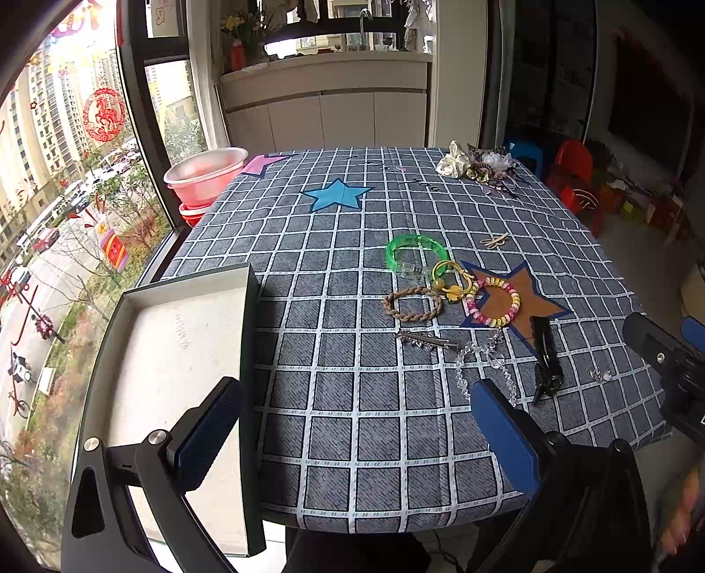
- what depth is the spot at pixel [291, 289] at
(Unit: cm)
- 30.7 centimetres.
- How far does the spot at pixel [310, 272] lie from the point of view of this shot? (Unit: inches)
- 12.8 inches.
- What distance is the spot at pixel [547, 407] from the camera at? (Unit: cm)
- 19.7 centimetres.
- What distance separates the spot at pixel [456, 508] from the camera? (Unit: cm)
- 15.2 centimetres.
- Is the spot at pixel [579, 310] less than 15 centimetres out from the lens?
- No.
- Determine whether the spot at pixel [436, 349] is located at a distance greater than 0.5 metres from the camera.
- No.
